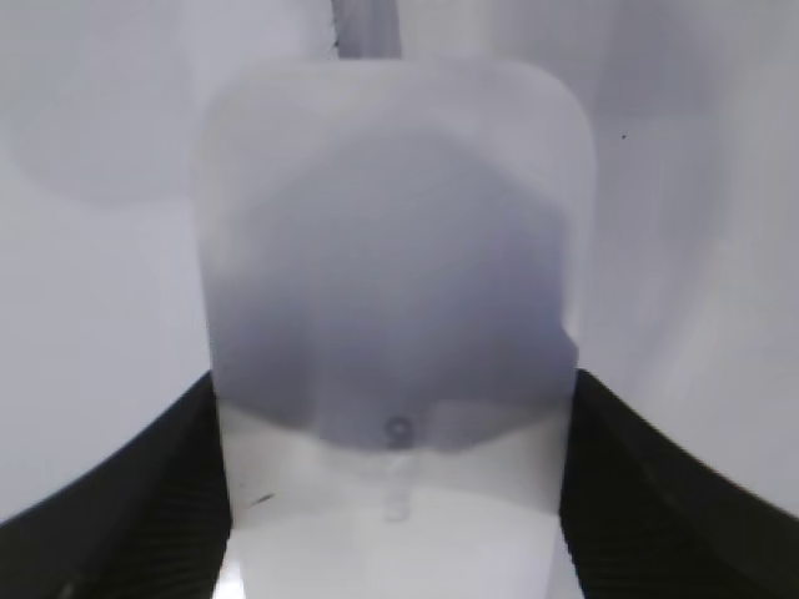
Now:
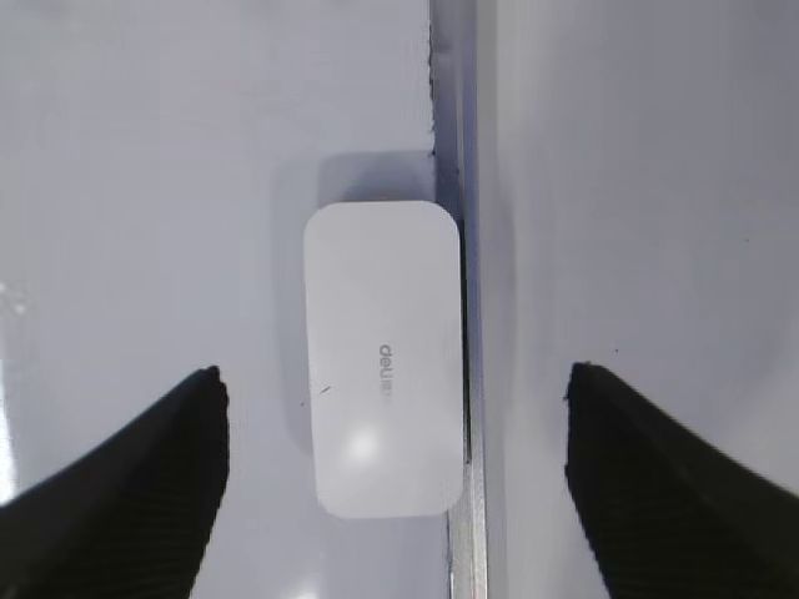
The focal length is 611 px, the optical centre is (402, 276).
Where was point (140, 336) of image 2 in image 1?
[26, 247]
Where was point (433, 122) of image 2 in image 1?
[330, 14]
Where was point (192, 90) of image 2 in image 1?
out of view
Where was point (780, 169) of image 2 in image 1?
[655, 63]
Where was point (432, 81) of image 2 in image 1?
out of view
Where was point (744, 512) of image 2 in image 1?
on the gripper
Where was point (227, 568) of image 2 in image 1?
hidden
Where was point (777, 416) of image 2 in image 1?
[666, 298]
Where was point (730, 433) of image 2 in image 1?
[627, 317]
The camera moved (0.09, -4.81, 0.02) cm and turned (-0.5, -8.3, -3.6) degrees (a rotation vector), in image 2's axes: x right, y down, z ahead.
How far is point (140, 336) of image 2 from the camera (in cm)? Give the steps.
Same point in image 1: (26, 247)
Lens distortion: small
Corrected for the turn = (26, 247) rotated by (0.5, 8.3, 3.6) degrees = (141, 225)
Disparity in y = 225 - 336 = -111 px
Pixels from centre = 225 - 276 = -51 px
Depth = (focal length * move down - pixels from centre * move ahead) / disparity = (611 * (-4.81) - (-51) * 0.02) / (-111) = (-2938.91 - (-1.02)) / (-111) = -2937.89 / (-111) = 26.5 cm
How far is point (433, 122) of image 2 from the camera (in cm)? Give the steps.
Same point in image 1: (330, 14)
Lens distortion: small
Corrected for the turn = (330, 14) rotated by (0.5, 8.3, 3.6) degrees = (435, 8)
Disparity in y = 8 - 122 = -114 px
Pixels from centre = 8 - 276 = -268 px
Depth = (focal length * move down - pixels from centre * move ahead) / disparity = (611 * (-4.81) - (-268) * 0.02) / (-114) = (-2938.91 - (-5.36)) / (-114) = -2933.55 / (-114) = 25.7 cm
